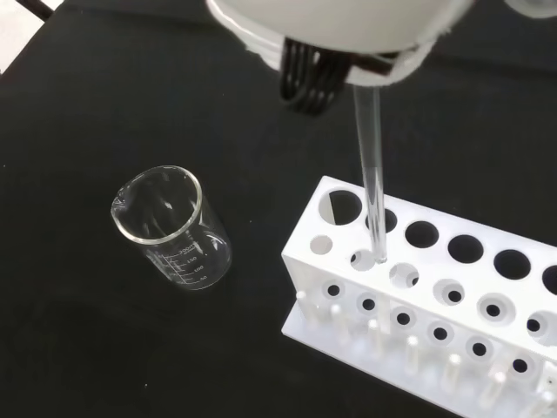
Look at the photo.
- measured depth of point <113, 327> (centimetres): 46
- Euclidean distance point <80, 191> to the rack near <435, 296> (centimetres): 38
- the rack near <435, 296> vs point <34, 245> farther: point <34, 245>
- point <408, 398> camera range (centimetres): 39
